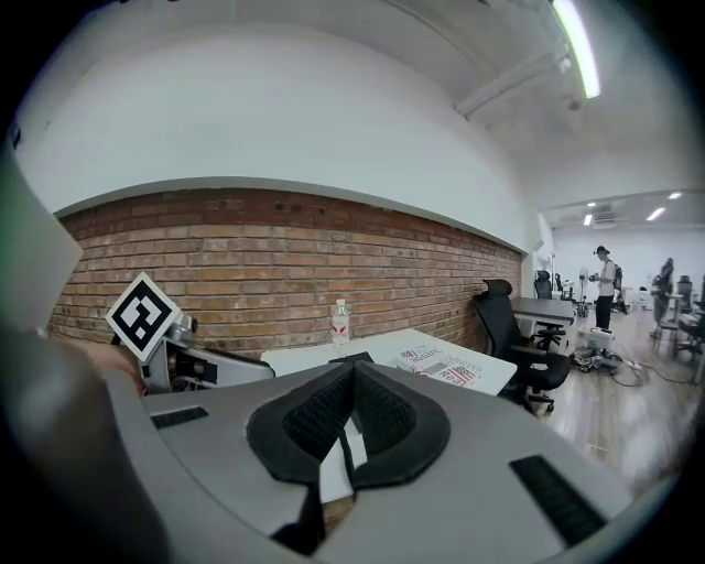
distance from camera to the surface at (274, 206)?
0.66 metres.
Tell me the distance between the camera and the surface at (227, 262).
0.59 metres.
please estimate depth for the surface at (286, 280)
0.69 metres.
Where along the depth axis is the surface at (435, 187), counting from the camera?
0.87 metres.
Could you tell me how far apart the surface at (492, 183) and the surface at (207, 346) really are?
2.52 metres.
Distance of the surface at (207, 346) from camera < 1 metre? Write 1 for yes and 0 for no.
1
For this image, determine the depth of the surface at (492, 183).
1.26 metres.
